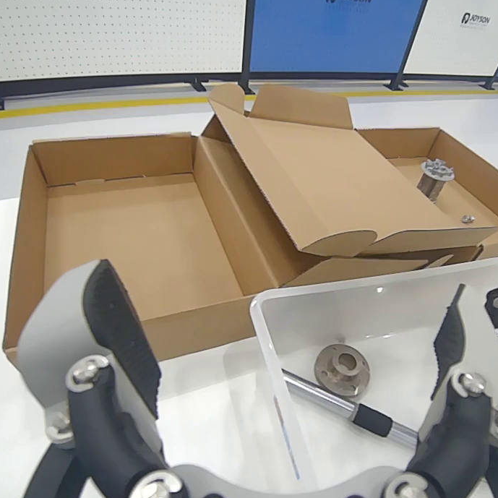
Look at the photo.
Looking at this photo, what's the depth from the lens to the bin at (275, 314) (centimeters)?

Its depth is about 30.5cm.

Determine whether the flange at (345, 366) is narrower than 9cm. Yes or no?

yes

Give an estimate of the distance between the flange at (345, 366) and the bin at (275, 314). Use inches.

About 4.0in, straight-line.

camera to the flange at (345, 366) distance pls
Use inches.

I'd estimate 13.7in.

